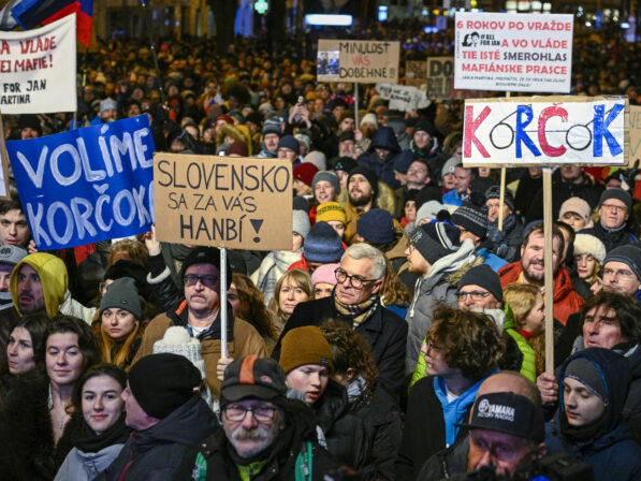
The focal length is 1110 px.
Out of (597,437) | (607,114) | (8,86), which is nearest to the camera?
(597,437)

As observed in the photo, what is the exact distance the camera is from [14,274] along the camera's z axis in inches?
254

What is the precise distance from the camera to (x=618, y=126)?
6.11 meters

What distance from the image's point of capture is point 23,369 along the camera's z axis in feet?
18.2

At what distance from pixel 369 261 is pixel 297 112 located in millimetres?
10621

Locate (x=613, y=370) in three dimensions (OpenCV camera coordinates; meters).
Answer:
(1.20, 0.53, 4.53)

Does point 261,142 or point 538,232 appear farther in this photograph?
point 261,142

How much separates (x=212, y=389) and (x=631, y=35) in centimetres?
7752

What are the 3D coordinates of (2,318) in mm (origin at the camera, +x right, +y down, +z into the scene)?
(-1832, 449, 6376)

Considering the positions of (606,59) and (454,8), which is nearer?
(454,8)

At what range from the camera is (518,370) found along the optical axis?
527 centimetres

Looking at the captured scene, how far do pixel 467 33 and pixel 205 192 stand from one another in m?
4.32

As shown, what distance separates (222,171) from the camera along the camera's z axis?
225 inches

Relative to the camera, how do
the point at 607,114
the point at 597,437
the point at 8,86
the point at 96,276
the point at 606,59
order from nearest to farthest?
the point at 597,437
the point at 607,114
the point at 96,276
the point at 8,86
the point at 606,59

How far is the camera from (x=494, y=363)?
4739 mm

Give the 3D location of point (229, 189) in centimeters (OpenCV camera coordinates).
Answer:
(-47, -26, 571)

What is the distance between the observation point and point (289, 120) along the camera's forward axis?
16.7 m

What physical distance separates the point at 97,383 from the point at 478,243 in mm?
3554

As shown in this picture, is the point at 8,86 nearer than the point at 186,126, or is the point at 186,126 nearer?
the point at 8,86

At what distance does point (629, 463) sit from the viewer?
435cm

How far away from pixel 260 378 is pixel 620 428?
1.55m

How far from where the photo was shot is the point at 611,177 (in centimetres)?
1063

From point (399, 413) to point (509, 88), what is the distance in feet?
15.2
